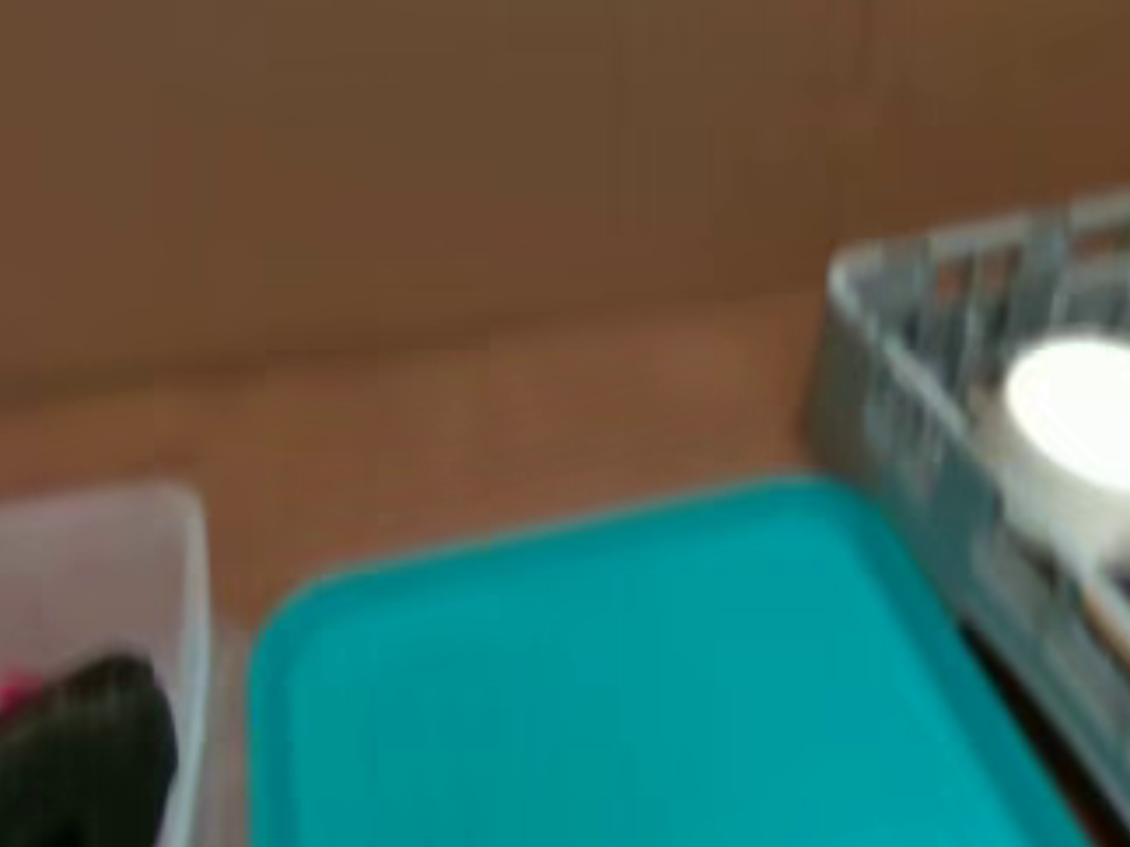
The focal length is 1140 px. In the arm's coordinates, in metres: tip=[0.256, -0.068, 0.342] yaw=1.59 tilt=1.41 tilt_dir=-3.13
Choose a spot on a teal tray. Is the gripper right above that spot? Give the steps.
Teal tray: at (631, 726)
Where the gripper would land: below the image
Gap right in the image ≈ -0.015 m
Gap up in the image ≈ 0.232 m
Image right, in the arm's axes = (cos(yaw), sin(yaw)) = (cos(1.59), sin(1.59)) = (-0.019, 1.000)
Image up, in the arm's axes = (-sin(yaw), cos(yaw)) = (-1.000, -0.019)
Move = gap right × image right + gap up × image up = -0.015 × (-0.019, 1.000) + 0.232 × (-1.000, -0.019) = (-0.232, -0.019) m
Target = tip + move = (0.256, -0.068) + (-0.232, -0.019) = (0.024, -0.087) m
Length of the move = √((-0.232)² + (-0.019)²) = 0.233 m
Lined up (within 0.02 m)? 0.233 ≥ 0.02, so no
